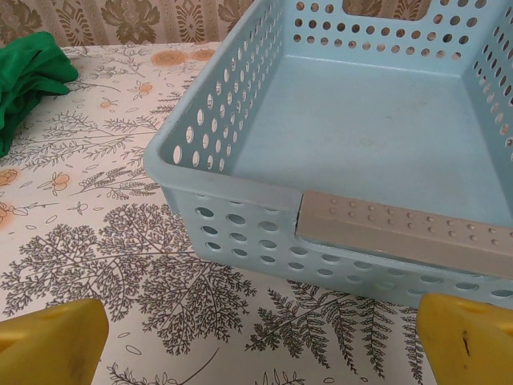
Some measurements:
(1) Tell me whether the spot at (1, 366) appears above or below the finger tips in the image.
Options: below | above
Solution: below
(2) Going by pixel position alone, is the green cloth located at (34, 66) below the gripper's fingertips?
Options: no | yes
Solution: no
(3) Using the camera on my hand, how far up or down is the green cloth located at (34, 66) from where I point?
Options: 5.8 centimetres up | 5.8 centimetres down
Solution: 5.8 centimetres up
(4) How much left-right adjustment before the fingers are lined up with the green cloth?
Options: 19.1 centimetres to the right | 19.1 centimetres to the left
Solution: 19.1 centimetres to the left
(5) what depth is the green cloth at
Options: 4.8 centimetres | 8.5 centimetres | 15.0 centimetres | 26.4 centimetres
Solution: 26.4 centimetres
